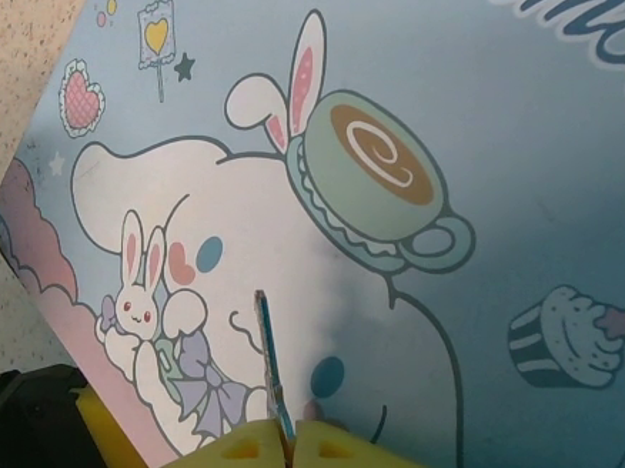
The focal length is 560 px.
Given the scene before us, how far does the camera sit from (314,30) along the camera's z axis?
0.107 metres

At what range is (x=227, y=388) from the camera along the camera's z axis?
11.0 centimetres

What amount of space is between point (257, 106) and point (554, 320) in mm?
67

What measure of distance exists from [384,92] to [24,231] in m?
0.108

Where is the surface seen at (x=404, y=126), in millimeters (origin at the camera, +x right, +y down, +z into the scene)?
(16, -18, 96)

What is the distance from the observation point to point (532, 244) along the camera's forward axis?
8.4 centimetres

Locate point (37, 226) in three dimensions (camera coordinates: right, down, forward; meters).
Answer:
(-0.075, -0.002, 0.149)

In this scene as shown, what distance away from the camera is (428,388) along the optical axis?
0.093 meters

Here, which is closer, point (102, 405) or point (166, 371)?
point (166, 371)

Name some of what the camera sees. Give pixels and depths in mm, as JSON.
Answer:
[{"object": "cartoon-printed tin", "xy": [510, 183], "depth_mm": 87}, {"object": "key", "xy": [270, 361], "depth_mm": 104}]

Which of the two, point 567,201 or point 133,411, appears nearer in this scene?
point 567,201

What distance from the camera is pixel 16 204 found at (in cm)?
15.3

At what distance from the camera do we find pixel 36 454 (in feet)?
0.523

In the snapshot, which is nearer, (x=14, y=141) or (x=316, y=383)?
(x=316, y=383)

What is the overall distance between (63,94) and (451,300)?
0.117m

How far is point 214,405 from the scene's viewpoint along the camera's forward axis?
111 mm

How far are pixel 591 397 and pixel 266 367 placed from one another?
0.056 metres

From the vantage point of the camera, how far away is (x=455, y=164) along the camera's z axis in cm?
9.1
